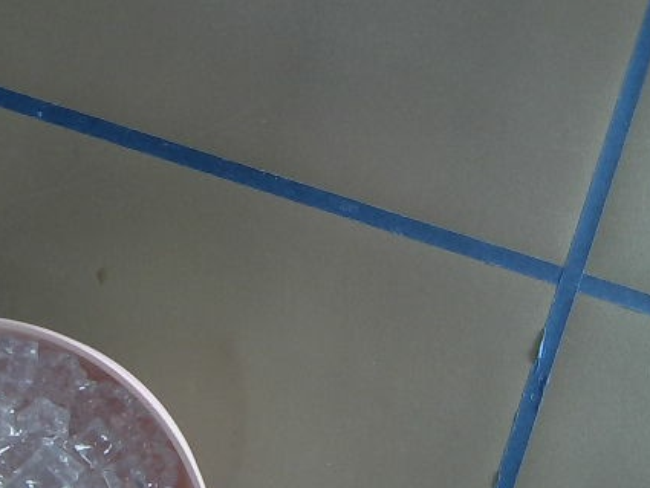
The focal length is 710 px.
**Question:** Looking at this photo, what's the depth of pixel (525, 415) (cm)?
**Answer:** about 37.6 cm

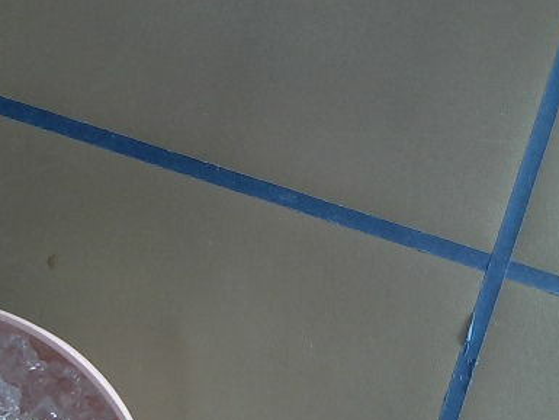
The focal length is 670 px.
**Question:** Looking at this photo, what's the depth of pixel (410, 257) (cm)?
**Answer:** about 37.5 cm

